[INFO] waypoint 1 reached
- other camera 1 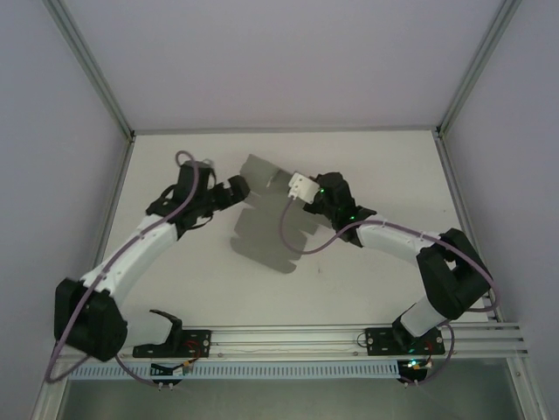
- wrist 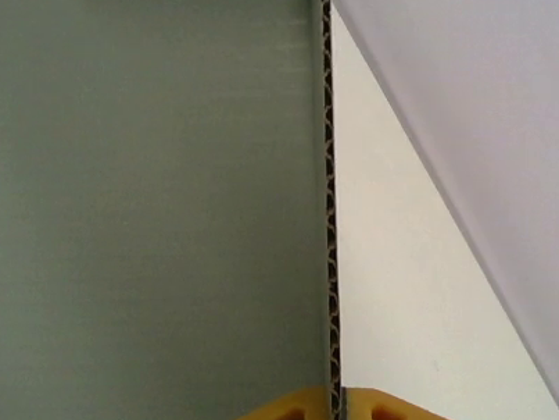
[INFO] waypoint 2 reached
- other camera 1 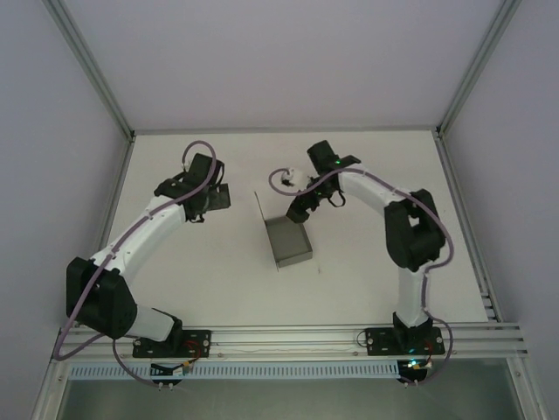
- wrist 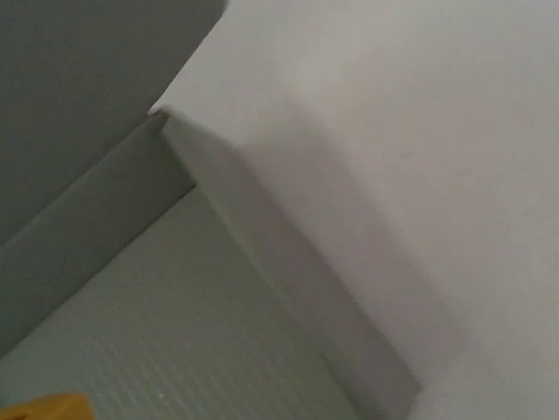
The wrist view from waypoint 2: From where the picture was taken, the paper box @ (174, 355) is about 7.2 in away.
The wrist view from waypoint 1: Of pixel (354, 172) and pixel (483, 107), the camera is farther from pixel (483, 107).
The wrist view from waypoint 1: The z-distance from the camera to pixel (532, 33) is 15.5 in.
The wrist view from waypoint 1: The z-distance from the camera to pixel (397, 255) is 14.7 in.
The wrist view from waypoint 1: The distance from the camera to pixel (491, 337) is 16.1 in.
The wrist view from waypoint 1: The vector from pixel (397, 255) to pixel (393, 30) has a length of 8.2 in.
